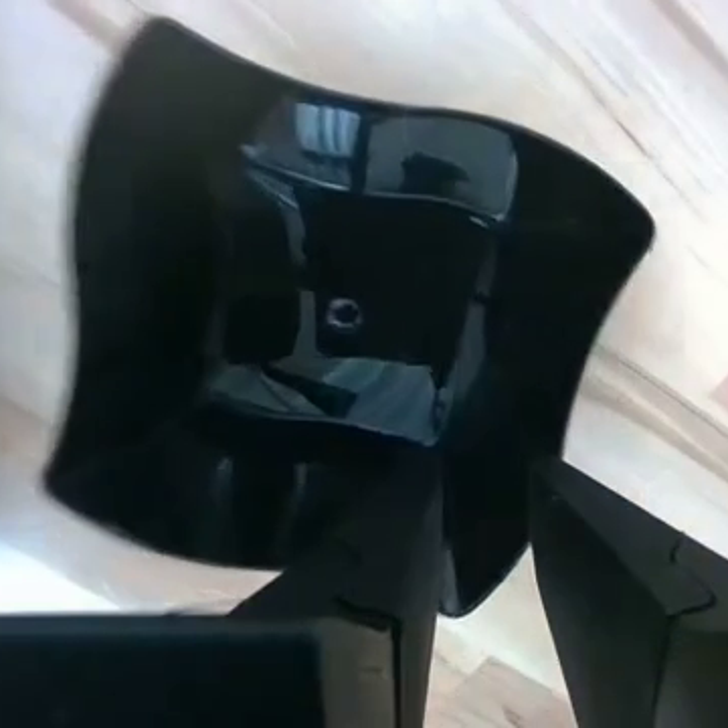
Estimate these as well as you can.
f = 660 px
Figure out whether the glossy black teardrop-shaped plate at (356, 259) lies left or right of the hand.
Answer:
left
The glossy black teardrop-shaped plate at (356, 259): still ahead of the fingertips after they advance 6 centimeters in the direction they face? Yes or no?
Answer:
no
